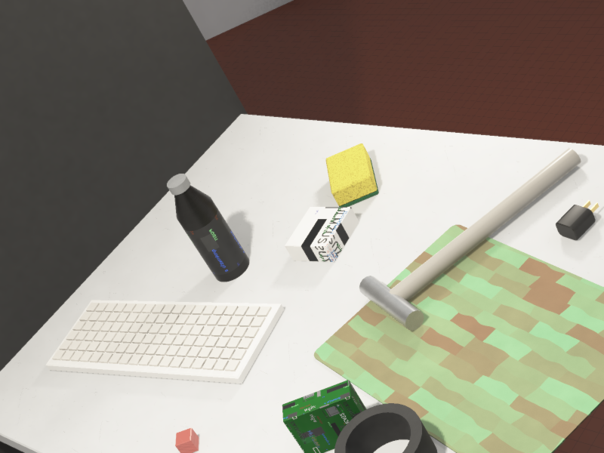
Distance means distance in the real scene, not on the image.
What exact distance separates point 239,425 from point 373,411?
0.722ft

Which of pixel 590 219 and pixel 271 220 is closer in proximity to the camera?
pixel 590 219

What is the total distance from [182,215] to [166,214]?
0.932ft

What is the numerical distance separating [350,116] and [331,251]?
155.3 centimetres

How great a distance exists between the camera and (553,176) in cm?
151.5

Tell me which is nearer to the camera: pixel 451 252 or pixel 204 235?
pixel 451 252

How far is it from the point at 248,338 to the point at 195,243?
18.3 cm

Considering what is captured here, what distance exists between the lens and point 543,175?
151.4 cm

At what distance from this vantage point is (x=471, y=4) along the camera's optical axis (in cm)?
329.4

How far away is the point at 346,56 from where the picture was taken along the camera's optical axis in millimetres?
3380

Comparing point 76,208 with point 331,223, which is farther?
point 76,208

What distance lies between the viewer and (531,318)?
4.483 feet

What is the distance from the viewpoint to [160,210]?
191.9cm

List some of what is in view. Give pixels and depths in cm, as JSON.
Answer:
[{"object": "hammer", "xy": [463, 244], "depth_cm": 148.5}, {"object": "plug", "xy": [577, 220], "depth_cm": 142.7}]

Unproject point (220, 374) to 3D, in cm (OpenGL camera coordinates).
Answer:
(-10.5, -19.0, -151.6)

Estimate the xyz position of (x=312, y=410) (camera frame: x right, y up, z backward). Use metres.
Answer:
(0.011, -0.205, -1.311)

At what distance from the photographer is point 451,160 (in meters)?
1.67

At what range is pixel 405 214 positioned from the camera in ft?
5.33
